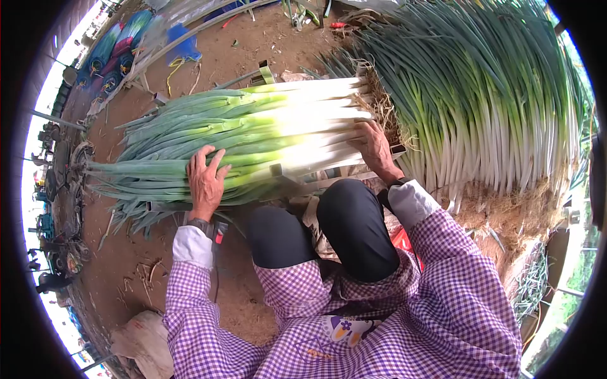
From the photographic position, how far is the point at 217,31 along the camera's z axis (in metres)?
0.996

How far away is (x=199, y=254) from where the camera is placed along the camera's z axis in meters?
0.315

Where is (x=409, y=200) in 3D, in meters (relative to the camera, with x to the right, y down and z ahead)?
(0.192, 0.035, 0.338)

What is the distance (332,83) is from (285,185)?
34.1cm

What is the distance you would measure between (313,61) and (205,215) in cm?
92.0

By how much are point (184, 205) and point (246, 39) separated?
1126 millimetres

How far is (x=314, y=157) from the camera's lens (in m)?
0.465

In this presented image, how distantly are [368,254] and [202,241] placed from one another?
30.9 centimetres

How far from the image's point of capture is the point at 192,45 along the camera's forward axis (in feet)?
2.924

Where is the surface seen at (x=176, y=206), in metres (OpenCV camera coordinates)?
(-0.400, 0.072, 0.481)

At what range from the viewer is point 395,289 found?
1.073ft

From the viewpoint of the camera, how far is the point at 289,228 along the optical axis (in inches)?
12.97

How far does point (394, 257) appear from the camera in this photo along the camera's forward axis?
0.336 meters

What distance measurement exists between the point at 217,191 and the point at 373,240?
33.1cm

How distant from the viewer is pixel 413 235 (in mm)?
337

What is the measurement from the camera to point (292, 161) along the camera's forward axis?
462mm

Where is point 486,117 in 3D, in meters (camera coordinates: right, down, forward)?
(0.622, -0.230, 0.435)

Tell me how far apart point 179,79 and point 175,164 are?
1.052 meters
